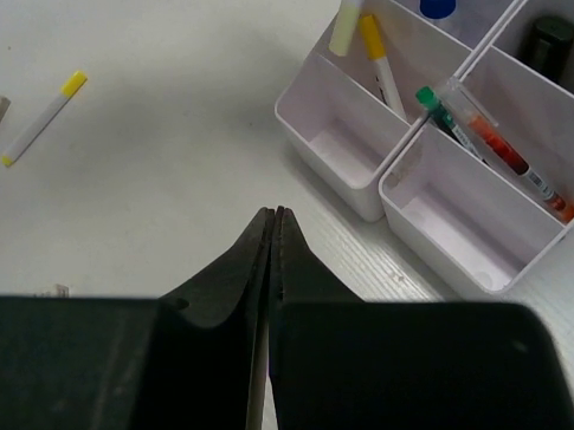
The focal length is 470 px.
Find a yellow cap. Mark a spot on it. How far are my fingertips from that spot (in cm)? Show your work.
Where the fingertips would meet: at (276, 219), depth ≈ 14.9 cm
Yellow cap: at (368, 25), depth ≈ 32.3 cm
Ahead = object depth - fingertip depth = 32.3 - 14.9 = 17.4 cm
Right of the fingertips ≈ 5.7 cm
Down from the fingertips ≈ -11.6 cm
Straight-line distance = √(ahead² + right² + down²) = √(17.4² + 5.7² + (-11.6)²) = 21.7 cm
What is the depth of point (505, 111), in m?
0.29
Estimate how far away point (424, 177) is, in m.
0.33
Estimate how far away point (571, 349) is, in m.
0.29
